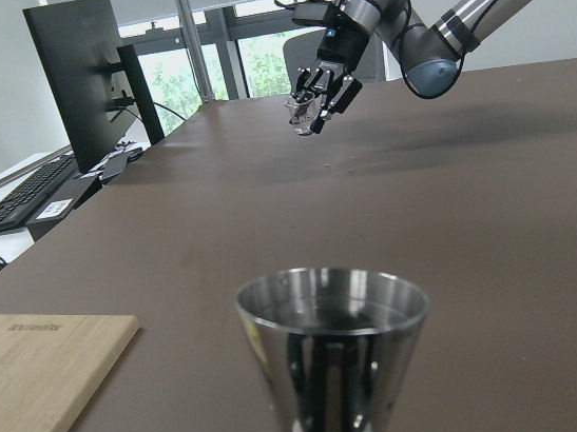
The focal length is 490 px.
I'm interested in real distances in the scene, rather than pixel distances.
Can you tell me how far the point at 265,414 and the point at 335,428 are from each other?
1.071 ft

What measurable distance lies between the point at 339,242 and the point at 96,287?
0.326 metres

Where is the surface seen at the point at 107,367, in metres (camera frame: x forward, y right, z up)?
(0.495, -0.182, -0.152)

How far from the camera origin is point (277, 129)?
113.4cm

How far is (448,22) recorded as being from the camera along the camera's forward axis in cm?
80.7

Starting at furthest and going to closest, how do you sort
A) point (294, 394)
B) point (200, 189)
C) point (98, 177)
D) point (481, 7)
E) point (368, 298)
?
point (98, 177) → point (200, 189) → point (481, 7) → point (368, 298) → point (294, 394)

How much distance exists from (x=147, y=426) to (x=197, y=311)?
156 millimetres

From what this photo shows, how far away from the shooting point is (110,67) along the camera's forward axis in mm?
1195

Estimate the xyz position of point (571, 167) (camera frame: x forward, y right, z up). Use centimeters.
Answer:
(71.0, 41.0, 7.1)

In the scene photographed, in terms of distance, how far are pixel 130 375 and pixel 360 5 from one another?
622 millimetres

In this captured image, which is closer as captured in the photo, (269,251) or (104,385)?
(104,385)

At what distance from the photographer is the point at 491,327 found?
1.506ft

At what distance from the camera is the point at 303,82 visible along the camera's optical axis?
2.697ft

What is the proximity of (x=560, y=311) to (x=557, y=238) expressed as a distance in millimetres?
132

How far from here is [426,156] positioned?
2.747 feet

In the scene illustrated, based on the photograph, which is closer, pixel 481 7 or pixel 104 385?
pixel 104 385

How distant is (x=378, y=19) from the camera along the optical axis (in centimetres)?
78.8

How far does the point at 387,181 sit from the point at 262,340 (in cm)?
68.5

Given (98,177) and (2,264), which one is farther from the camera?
(98,177)

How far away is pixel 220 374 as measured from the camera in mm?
467

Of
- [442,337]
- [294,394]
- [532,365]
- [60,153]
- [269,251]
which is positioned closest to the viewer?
[294,394]

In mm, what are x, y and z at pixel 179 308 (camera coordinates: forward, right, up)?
(575, -127, -108)

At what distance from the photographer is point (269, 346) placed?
115 mm
